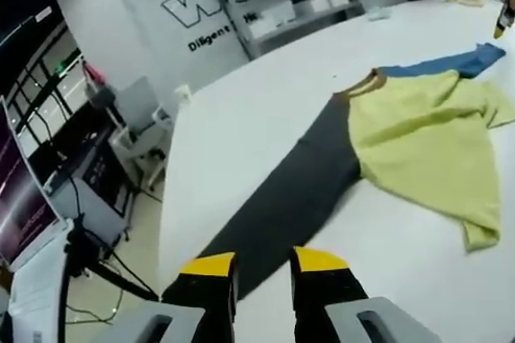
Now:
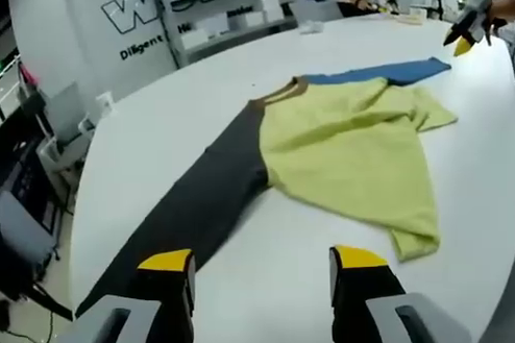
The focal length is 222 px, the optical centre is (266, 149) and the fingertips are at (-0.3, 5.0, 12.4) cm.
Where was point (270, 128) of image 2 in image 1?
[357, 121]
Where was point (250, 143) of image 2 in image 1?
[340, 135]
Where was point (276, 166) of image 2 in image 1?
[366, 158]
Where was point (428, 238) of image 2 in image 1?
[491, 231]
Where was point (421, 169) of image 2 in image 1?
[490, 165]
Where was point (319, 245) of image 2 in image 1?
[403, 233]
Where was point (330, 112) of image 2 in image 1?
[411, 106]
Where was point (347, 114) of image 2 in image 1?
[426, 109]
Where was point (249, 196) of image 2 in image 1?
[344, 186]
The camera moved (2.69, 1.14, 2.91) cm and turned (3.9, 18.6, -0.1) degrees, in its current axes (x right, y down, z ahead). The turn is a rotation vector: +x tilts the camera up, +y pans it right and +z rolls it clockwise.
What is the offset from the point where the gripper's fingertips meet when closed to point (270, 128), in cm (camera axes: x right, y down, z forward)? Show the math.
Same point in image 1: (357, 121)
Lens distortion: too large to triangulate
Depth by eye ≈ 34.2 cm
Right of the camera = (x - centre x) · depth / focal length = (270 - 266) · 34.2 / 222 = 0.6 cm
Down from the camera = (y - centre y) · depth / focal length = (128 - 149) · 34.2 / 222 = -3.2 cm
Offset = (right, down, depth) - fingertips = (0.6, -3.2, 34.2) - (-0.3, 5.0, 12.4) = (0.9, -8.2, 21.8) cm
Between the fingers? no
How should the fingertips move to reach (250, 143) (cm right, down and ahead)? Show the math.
Same point in image 1: (340, 135)
Lens distortion: too large to triangulate
Depth by eye ≈ 32.2 cm
Right of the camera = (x - centre x) · depth / focal length = (250 - 266) · 32.2 / 222 = -2.3 cm
Down from the camera = (y - centre y) · depth / focal length = (143 - 149) · 32.2 / 222 = -0.9 cm
Offset = (right, down, depth) - fingertips = (-2.3, -0.9, 32.2) - (-0.3, 5.0, 12.4) = (-2.0, -5.9, 19.8) cm
Between the fingers? no
